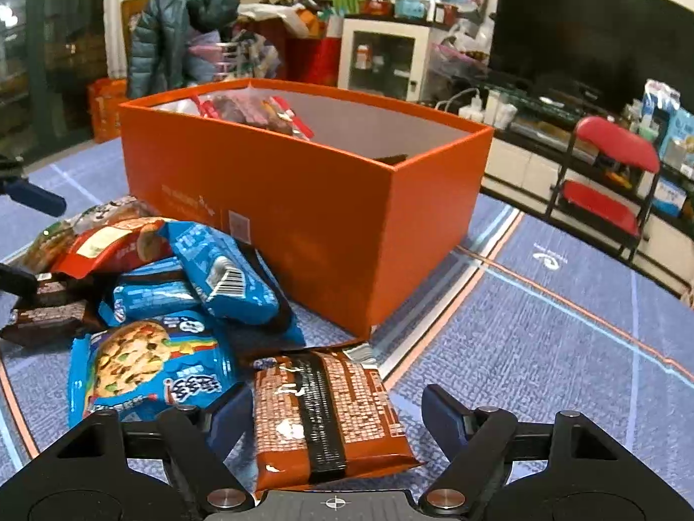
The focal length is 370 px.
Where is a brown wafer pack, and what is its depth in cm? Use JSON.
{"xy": [327, 414], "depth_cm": 15.2}
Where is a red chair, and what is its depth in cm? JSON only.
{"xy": [600, 208], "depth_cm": 87.8}
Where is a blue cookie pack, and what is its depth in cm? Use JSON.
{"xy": [148, 364], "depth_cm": 15.9}
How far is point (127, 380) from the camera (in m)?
0.151
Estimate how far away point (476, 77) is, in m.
1.325
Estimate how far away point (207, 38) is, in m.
1.158
